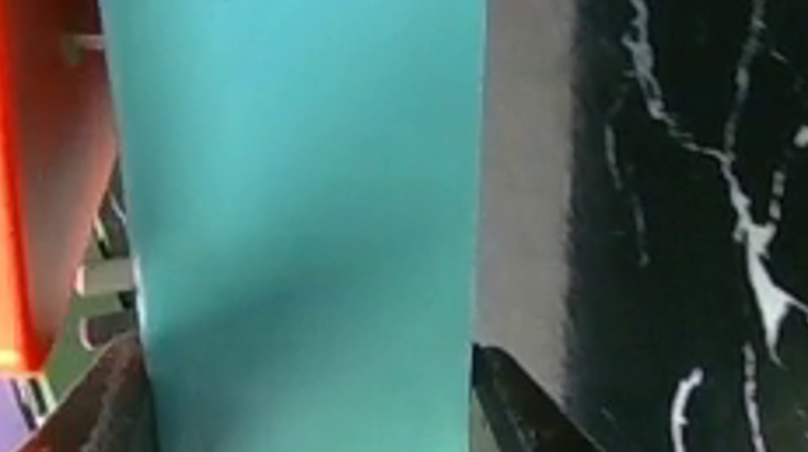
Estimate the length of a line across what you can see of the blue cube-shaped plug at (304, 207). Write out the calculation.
Real size ≈ 2.9 cm
Opposite edges: (131, 213), (477, 203)
Apparent size = sqrt((477 - 131)^2 + (213 - 203)^2) = 346 px
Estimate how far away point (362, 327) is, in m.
0.124
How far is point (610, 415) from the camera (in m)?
0.177
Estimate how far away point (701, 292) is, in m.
0.152
